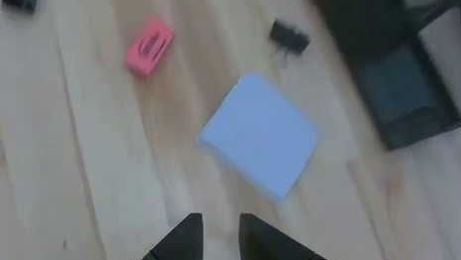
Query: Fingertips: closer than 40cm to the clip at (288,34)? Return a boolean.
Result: True
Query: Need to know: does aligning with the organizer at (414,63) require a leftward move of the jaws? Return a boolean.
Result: False
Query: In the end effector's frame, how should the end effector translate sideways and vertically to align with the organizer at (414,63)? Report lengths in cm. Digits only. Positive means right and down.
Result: (21.2, -4.2)
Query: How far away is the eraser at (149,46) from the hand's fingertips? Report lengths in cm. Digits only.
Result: 17.0
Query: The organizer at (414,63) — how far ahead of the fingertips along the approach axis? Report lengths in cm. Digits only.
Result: 23.9
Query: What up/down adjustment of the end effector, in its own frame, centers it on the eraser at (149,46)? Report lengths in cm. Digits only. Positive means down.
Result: -5.7
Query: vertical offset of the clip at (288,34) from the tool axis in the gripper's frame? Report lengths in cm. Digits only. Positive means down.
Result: -6.6
